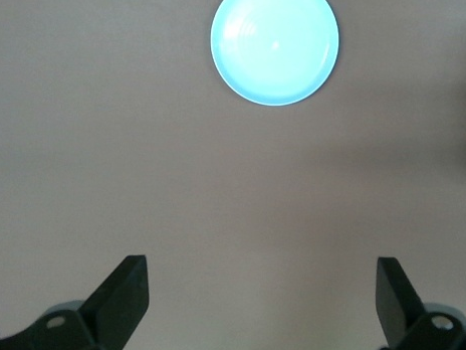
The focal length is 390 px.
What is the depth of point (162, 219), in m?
0.642
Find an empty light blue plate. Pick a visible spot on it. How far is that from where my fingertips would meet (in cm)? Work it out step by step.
Where the fingertips would meet: pixel (261, 278), depth ≈ 16.4 cm
Empty light blue plate: pixel (275, 39), depth ≈ 57.6 cm
Ahead = object depth - fingertip depth = 57.6 - 16.4 = 41.2 cm
Right of the fingertips ≈ -0.5 cm
Down from the fingertips ≈ -19.7 cm
Distance = sqrt(ahead^2 + right^2 + down^2) = sqrt(41.2^2 + (-0.5)^2 + (-19.7)^2) = 45.7 cm
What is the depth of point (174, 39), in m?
0.584
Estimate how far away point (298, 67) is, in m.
0.583
